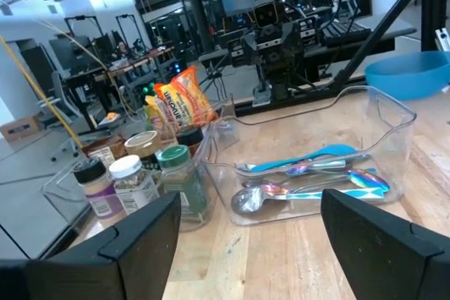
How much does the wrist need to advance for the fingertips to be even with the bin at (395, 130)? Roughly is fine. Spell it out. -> One hundred seventy-three millimetres
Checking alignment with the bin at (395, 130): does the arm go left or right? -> Right
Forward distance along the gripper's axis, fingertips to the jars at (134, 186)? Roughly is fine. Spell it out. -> Two hundred forty-eight millimetres
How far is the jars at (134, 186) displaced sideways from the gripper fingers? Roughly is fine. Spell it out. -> Left one hundred thirty-seven millimetres
